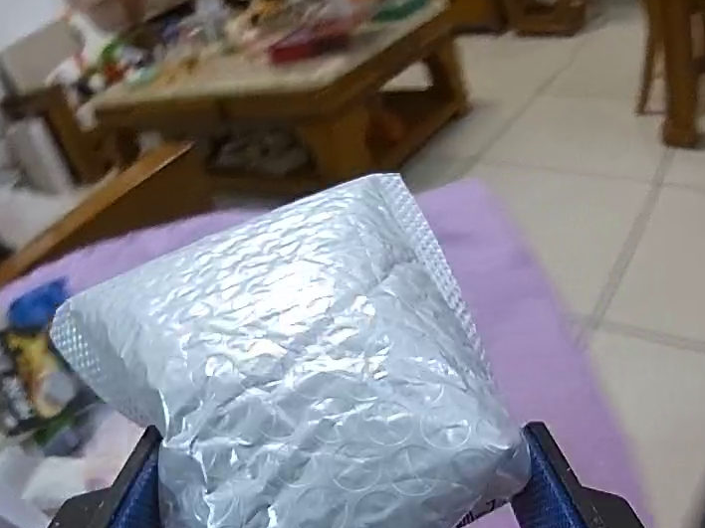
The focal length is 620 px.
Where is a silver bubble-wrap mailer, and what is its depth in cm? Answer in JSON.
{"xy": [304, 358], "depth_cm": 11.3}
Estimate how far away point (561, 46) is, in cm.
261.9
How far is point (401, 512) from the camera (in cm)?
9.6
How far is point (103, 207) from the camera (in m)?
1.022
